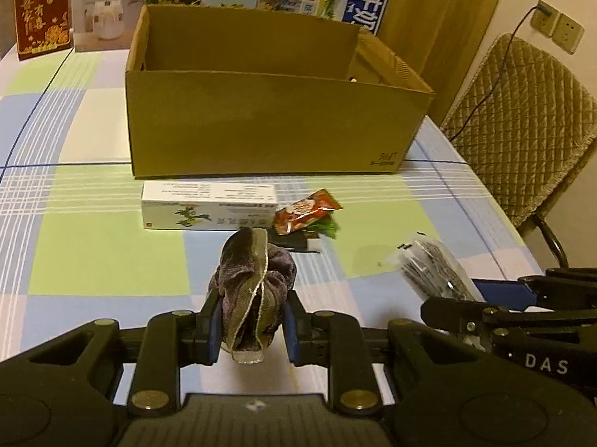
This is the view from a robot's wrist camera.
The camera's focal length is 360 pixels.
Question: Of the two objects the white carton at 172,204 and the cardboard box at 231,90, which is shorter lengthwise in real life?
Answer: the white carton

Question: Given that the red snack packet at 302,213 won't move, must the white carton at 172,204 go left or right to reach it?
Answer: right

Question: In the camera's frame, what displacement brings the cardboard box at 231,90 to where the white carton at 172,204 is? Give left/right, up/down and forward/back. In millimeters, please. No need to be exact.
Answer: 52 mm to the left, 105 mm down, 2 mm forward

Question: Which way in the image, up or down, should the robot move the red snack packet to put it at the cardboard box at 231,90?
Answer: up

